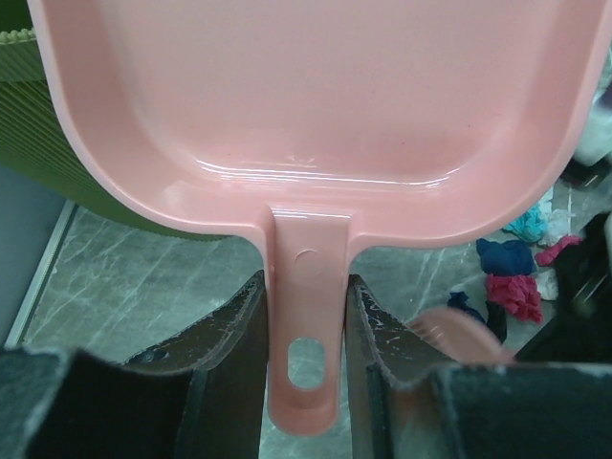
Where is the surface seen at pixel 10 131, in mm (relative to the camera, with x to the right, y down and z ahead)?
(-143, -47, 206)

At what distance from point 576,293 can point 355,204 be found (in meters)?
0.128

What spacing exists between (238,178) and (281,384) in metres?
0.073

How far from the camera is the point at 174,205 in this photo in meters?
0.127

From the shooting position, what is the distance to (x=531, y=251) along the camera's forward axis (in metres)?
0.401

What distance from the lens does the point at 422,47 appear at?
0.382 feet

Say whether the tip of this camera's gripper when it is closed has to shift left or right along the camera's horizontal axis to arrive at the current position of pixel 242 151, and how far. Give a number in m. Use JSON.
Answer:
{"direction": "left", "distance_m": 0.023}

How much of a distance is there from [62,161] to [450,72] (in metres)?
0.215

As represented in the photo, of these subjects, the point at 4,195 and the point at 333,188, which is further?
the point at 4,195

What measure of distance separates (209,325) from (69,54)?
0.268ft

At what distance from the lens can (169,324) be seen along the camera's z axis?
0.397 m

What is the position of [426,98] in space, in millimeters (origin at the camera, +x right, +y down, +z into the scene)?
(37, -39, 123)

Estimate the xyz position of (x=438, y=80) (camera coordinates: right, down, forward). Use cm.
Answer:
(3.9, -4.4, 12.0)

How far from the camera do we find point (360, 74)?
0.123 meters

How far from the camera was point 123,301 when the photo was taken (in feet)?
1.325

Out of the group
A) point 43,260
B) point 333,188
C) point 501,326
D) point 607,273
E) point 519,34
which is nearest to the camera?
point 519,34

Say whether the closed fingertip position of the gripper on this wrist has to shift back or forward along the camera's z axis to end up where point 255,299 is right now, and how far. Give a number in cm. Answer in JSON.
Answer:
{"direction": "back", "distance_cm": 3.7}

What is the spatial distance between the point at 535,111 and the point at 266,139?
3.18 inches

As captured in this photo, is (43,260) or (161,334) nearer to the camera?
(161,334)

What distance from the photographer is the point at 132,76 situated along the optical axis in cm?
13.0

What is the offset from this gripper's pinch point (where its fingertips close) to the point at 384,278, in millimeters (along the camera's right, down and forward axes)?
(76, 30, 258)

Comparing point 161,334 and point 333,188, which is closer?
point 333,188

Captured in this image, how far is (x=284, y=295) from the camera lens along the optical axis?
0.133 m

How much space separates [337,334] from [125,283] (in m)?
0.331

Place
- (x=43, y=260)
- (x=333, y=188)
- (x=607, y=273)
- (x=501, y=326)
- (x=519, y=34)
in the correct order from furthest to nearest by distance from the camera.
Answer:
(x=43, y=260) → (x=501, y=326) → (x=607, y=273) → (x=333, y=188) → (x=519, y=34)

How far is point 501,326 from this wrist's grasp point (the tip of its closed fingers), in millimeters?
296

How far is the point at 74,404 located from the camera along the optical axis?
3.8 cm
